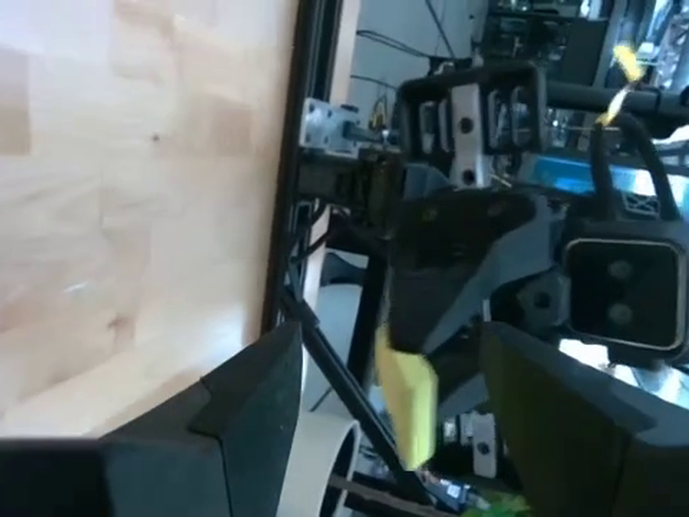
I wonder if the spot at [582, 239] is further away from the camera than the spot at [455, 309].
yes
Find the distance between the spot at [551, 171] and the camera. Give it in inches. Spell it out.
thirty-three inches
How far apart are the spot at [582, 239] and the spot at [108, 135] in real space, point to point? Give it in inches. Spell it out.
ten inches
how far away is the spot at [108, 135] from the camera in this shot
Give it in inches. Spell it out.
eleven inches
